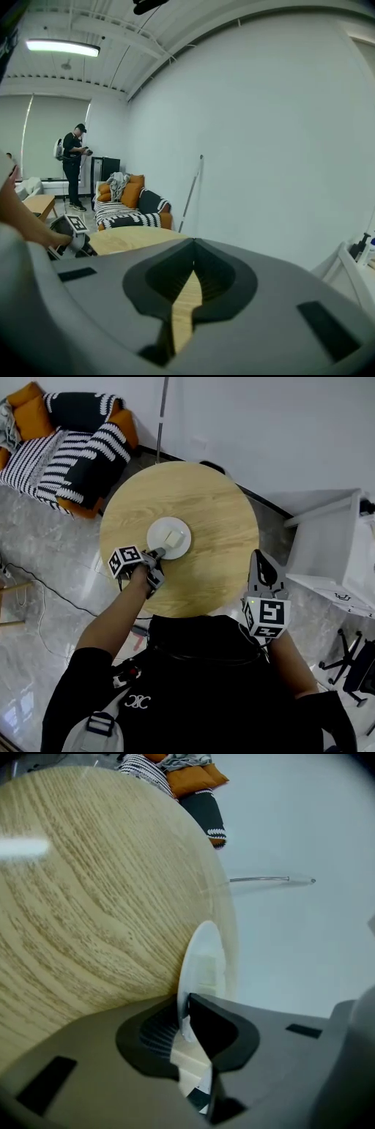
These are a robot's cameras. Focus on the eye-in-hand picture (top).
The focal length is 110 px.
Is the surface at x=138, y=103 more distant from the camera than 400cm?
no
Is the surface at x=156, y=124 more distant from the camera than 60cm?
yes
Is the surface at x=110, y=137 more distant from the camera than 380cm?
no
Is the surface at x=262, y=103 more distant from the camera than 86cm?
no
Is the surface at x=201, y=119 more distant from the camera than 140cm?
no
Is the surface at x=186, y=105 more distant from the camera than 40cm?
yes
